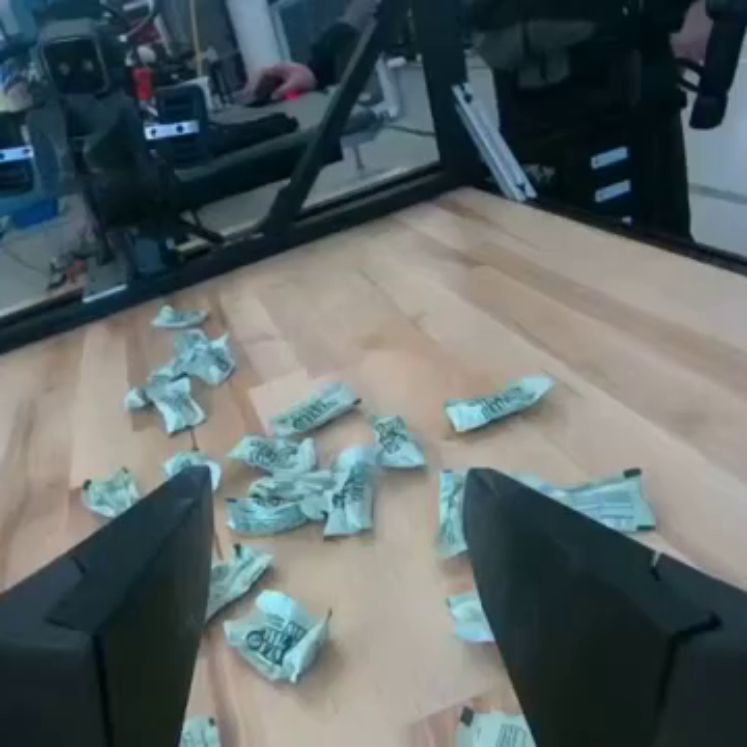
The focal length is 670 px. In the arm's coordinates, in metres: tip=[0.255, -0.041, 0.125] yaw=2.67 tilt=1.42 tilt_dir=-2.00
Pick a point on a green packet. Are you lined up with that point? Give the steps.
Green packet: at (281, 635)
Where the gripper would land if lowered vertically: below the picture
Error right in the picture ≈ -0.043 m
Error up in the picture ≈ 0.077 m
Picture right, in the arm's axes = (cos(yaw), sin(yaw)) = (cos(2.67), sin(2.67)) = (-0.891, 0.454)
Picture up, in the arm's axes = (-sin(yaw), cos(yaw)) = (-0.454, -0.891)
Move = error right * picture right + error up * picture up = -0.043 * (-0.891, 0.454) + 0.077 * (-0.454, -0.891) = (0.003, -0.088) m
New position = tip + move = (0.255, -0.041) + (0.003, -0.088) = (0.258, -0.129) m
Length of the move = sqrt(0.003^2 + (-0.088)^2) = 0.088 m
Lined up (within 0.02 m)? 0.088 >= 0.02, so no
